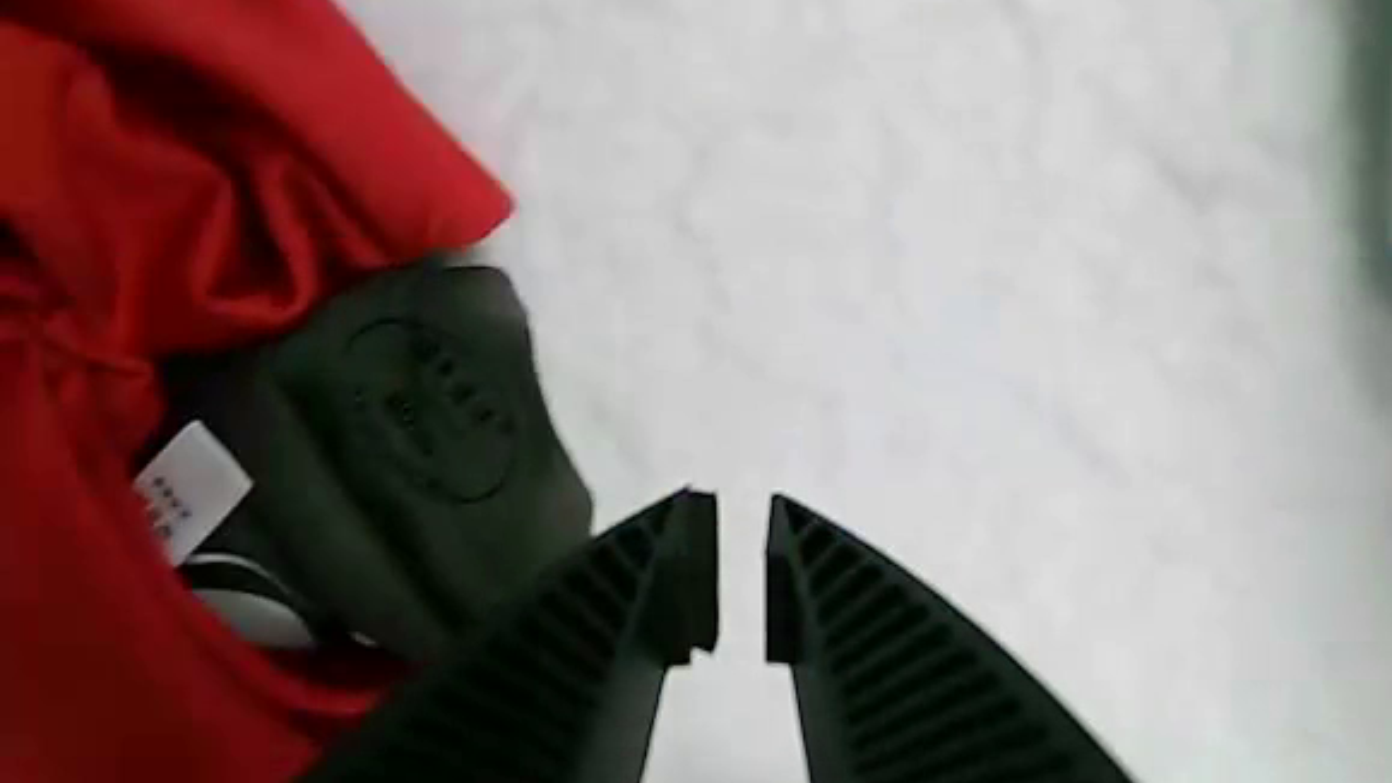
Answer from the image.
Question: Give me the range from the camera to the small white tag. No need to be exact.
Answer: Relative to the camera, the small white tag sits at a depth of 17 cm.

